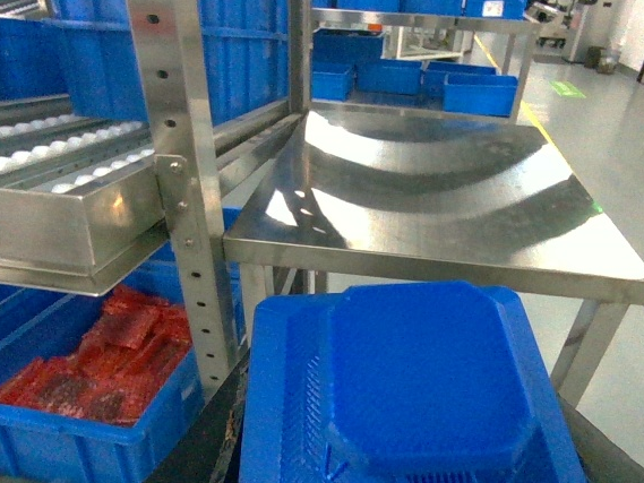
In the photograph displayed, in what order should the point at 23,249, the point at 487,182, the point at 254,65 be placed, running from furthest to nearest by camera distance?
the point at 254,65 > the point at 487,182 > the point at 23,249

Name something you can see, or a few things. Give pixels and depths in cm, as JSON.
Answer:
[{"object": "blue bin", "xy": [95, 373], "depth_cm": 86.9}]

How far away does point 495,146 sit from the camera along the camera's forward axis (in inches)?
37.56

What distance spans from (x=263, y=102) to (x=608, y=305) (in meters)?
0.80

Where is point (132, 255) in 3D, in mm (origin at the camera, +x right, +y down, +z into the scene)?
(-199, 15, 491)

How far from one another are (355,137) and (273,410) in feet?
3.10

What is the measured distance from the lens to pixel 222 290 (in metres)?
0.62

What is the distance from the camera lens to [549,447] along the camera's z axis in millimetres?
62

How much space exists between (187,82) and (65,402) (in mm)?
622

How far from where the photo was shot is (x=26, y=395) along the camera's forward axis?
0.78m

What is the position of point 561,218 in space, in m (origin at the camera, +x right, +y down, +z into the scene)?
(0.360, -0.034, 0.673)

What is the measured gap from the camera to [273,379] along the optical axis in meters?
0.07

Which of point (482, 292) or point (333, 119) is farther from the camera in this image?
point (333, 119)

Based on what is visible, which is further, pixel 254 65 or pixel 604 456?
pixel 254 65

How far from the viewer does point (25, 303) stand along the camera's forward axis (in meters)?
1.00

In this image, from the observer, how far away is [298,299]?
0.08 m

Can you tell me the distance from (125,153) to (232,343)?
0.40 metres

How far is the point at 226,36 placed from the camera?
817 millimetres
